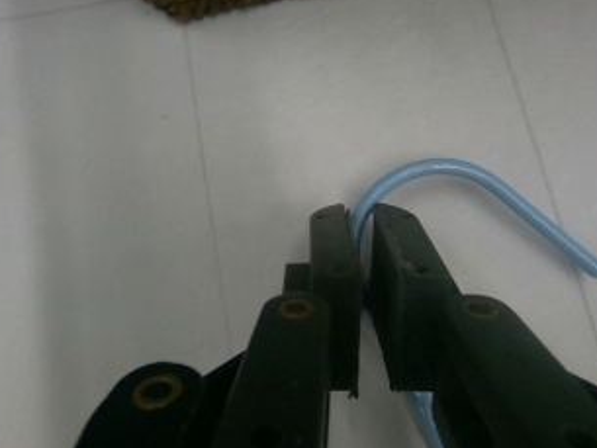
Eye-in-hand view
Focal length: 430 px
Q1. need distance the spot at pixel (572, 79) to the spot at pixel (423, 73)
Give it in cm.
A1. Close to 4.3 centimetres.

Q2. need distance the spot at pixel (412, 38) to the spot at pixel (126, 200)
Give it in cm.
A2. Close to 9.4 centimetres.

Q3. need distance the spot at pixel (120, 26) to the spot at pixel (529, 339)
Give it in cm.
A3. Close to 13.5 centimetres.

Q4. The spot at pixel (126, 200) is how far from the camera (cm)?
A4. I'd estimate 11.9 centimetres.

Q5. Quick one: depth of the spot at pixel (423, 73) (cm)?
A5. The spot at pixel (423, 73) sits about 12.0 centimetres away.

Q6. Judging by depth only, is the spot at pixel (529, 339) nearer to the viewer than the spot at pixel (75, 196)? Return a boolean.
A6. True

